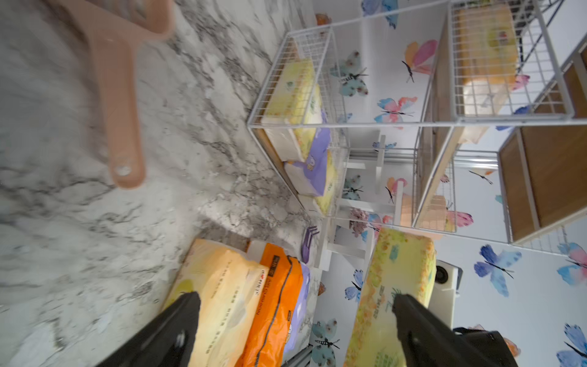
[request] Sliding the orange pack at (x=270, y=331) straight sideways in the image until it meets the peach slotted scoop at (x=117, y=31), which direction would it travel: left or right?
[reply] Left.
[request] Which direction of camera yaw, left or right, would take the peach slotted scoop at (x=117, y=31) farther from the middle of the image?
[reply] Right.
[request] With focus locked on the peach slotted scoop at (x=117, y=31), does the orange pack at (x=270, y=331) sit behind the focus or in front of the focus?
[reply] Behind the focus.
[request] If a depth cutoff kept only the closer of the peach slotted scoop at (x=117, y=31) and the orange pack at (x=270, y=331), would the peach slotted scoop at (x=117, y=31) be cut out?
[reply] No.
